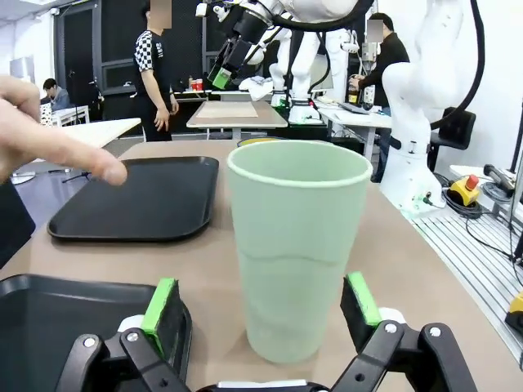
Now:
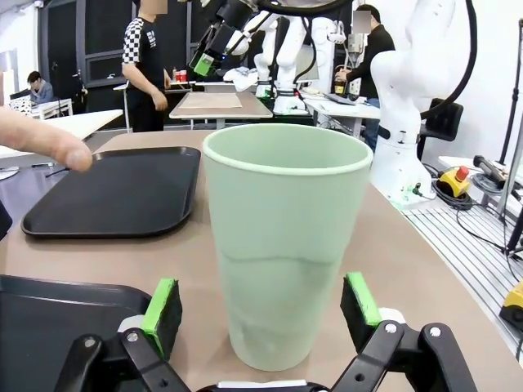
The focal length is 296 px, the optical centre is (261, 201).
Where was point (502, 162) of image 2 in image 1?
[512, 171]
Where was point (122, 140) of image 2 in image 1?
[142, 149]
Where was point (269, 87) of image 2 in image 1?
[284, 97]
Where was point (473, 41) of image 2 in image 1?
[481, 50]
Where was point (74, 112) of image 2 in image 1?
[91, 119]
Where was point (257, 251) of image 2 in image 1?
[272, 251]
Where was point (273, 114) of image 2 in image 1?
[288, 124]
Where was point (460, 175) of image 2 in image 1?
[470, 184]
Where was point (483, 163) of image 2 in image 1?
[493, 172]
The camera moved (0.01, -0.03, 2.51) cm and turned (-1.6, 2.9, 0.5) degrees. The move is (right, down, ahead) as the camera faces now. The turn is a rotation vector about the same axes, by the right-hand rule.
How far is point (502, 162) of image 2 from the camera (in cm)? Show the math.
Same point in image 1: (512, 171)
Lens distortion: too large to triangulate
Estimated depth ≈ 107.6 cm
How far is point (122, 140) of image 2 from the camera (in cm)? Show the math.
Same point in image 1: (142, 149)
Lens distortion: too large to triangulate
Estimated depth ≈ 73.6 cm
